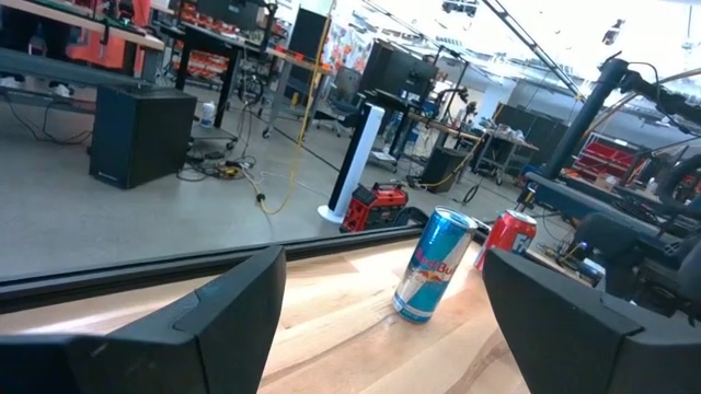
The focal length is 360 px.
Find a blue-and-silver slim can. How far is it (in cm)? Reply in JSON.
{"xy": [451, 228], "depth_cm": 37.9}
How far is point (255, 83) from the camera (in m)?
3.838
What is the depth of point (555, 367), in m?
0.076
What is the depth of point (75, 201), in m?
1.779
